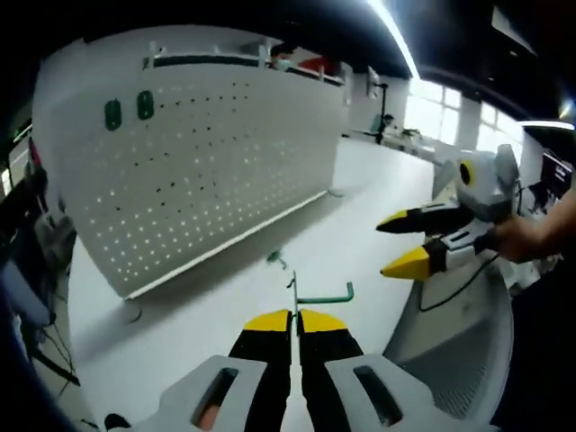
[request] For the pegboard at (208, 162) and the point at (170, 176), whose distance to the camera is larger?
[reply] pegboard at (208, 162)
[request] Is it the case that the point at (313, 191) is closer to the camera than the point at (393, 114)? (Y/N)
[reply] Y
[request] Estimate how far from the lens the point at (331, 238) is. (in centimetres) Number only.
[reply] 45.6
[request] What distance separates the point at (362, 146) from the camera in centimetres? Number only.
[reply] 155.9
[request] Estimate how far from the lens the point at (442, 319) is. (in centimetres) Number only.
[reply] 21.8
